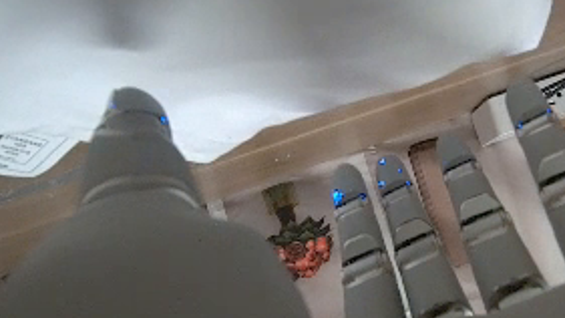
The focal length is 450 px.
The spot at pixel column 5, row 143 or the spot at pixel column 330, row 288: which one is farther away from the camera?
The spot at pixel column 330, row 288
When you look at this picture and think about how far things are from the camera, which would you say is nearer, the spot at pixel column 370, row 131 or the spot at pixel column 31, row 157?
The spot at pixel column 31, row 157
What is the depth value of the spot at pixel column 232, row 182?
51.5 centimetres
